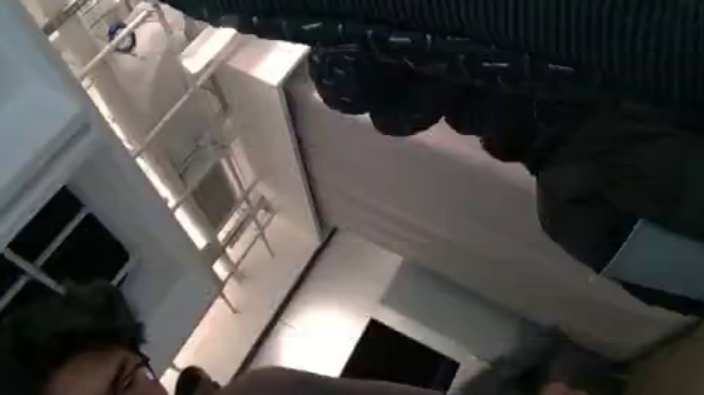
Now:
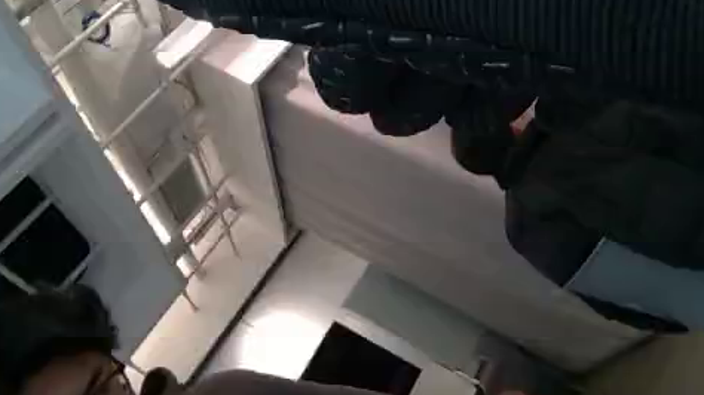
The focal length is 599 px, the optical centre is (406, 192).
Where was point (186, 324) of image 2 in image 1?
[226, 326]
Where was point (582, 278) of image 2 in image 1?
[620, 263]
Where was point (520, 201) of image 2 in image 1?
[549, 187]
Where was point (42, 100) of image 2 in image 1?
[73, 112]
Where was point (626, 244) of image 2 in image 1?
[664, 226]
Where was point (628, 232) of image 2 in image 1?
[666, 213]
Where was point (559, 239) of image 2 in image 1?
[593, 224]
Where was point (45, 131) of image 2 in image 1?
[77, 142]
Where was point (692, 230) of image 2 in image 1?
out of view
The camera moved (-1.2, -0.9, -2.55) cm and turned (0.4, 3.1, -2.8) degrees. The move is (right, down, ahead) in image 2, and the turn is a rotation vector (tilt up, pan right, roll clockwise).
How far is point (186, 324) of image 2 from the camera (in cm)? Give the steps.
Same point in image 1: (226, 326)
Lens distortion: small
With the camera's turn undone = (226, 326) rotated by (-0.4, -3.1, 2.8) degrees = (183, 323)
Disparity in x = 183 − 186 = -3 px, too small to triangulate
Depth by eye ≈ 444.2 cm
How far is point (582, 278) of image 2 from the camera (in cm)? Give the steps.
Same point in image 1: (620, 263)
Lens distortion: small
With the camera's turn undone = (620, 263) rotated by (-0.4, -3.1, 2.8) degrees = (581, 275)
Disparity in y = 275 − 278 = -3 px, too small to triangulate
Depth by eye ≈ 146.5 cm
